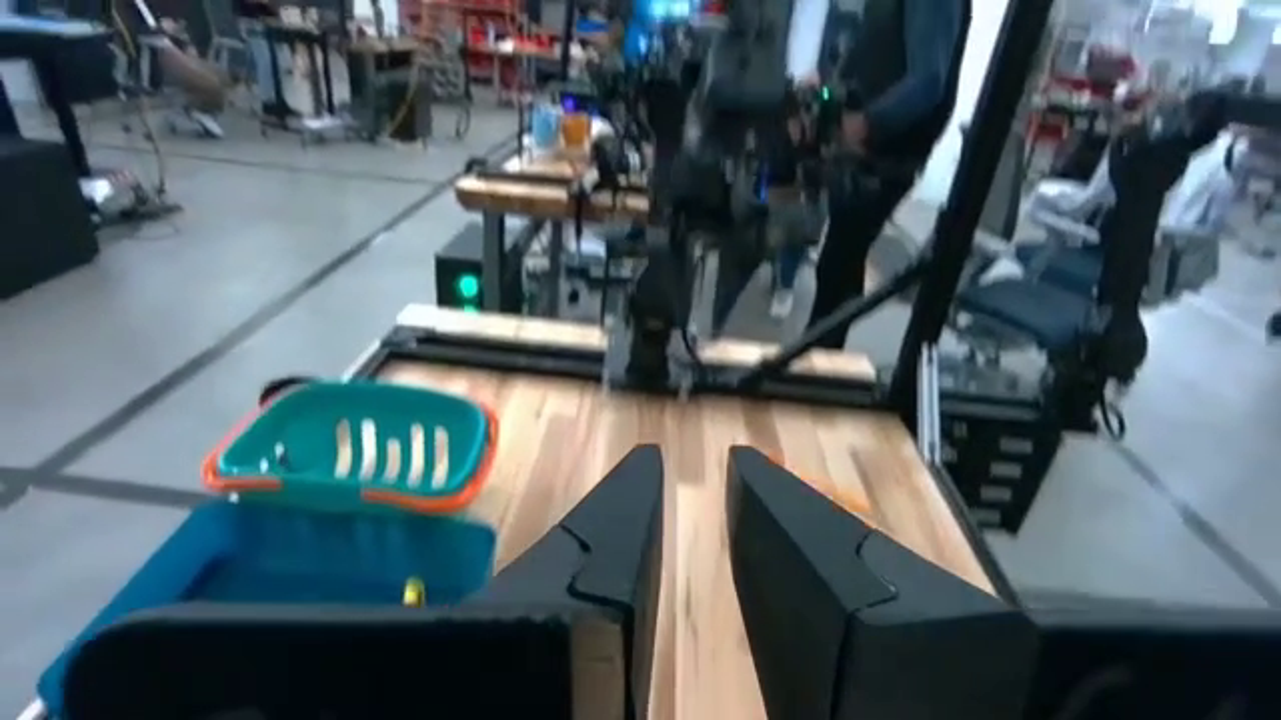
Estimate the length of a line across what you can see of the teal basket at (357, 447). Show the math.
True size ~ 24.0 cm
Edges: (223, 443), (493, 450)
Size in the image = sqrt((493 - 223)**2 + (450 - 443)**2) = 270 px
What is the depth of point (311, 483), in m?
0.532
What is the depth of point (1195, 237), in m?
2.661
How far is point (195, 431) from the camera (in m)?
2.071
